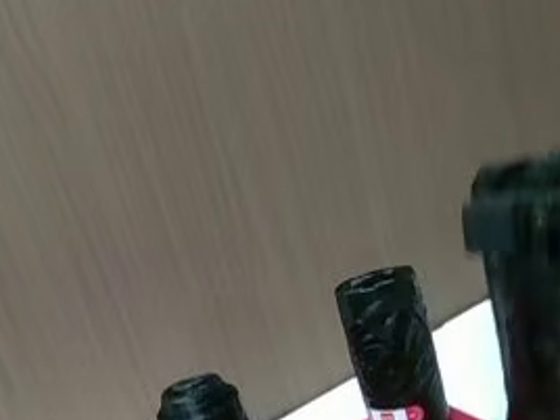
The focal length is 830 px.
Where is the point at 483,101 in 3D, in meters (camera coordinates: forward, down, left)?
(0.704, -0.089, -0.167)

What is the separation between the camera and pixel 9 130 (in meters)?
0.52

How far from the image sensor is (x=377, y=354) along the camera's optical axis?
43.7 centimetres

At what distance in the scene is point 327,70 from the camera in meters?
0.63

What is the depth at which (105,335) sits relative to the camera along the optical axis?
1.850 ft

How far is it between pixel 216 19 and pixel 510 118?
0.28 m

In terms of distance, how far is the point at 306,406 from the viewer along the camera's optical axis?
2.170 ft

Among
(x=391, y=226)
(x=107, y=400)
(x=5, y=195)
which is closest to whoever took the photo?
(x=5, y=195)

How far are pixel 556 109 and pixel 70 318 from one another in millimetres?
459

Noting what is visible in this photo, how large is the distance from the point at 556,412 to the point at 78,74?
0.36 metres

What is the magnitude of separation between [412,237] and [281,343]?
144 mm

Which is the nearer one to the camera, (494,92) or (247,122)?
(247,122)

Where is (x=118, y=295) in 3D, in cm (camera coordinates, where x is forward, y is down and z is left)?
(56.5, 6.0, 11.3)

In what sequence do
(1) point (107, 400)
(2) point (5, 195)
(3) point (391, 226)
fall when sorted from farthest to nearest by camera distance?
(3) point (391, 226)
(1) point (107, 400)
(2) point (5, 195)

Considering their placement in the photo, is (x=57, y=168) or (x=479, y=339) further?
(x=479, y=339)

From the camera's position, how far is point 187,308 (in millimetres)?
593

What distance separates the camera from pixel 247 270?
615 millimetres

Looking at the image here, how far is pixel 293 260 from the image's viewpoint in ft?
2.08

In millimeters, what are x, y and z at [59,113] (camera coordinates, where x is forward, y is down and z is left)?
(532, -63, 144)

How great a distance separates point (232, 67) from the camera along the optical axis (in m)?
0.59

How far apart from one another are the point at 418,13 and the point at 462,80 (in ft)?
0.23

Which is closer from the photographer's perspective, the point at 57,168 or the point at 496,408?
the point at 57,168

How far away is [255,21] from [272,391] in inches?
11.03
